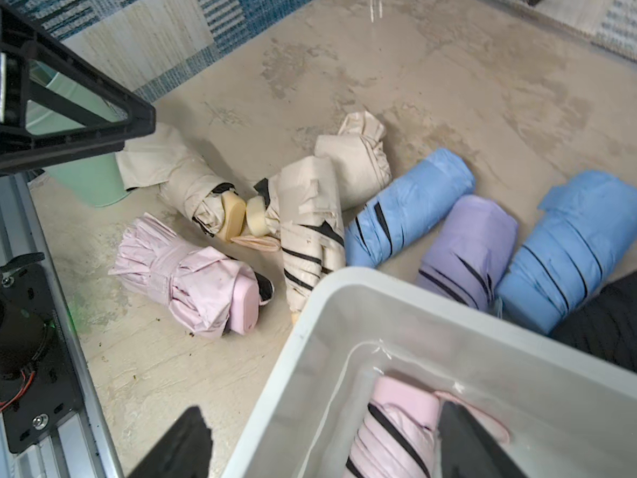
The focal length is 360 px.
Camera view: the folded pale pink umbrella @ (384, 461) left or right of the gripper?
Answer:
Right
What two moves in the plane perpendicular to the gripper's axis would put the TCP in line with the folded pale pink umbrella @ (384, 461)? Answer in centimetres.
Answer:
4.3 cm to the right, 17.4 cm down
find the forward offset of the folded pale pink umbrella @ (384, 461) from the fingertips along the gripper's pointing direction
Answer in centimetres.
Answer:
Roughly 10.1 cm
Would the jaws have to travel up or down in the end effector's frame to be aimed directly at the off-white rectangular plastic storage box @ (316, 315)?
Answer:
Down
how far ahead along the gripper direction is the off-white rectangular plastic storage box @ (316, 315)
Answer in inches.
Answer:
Roughly 4.3 in
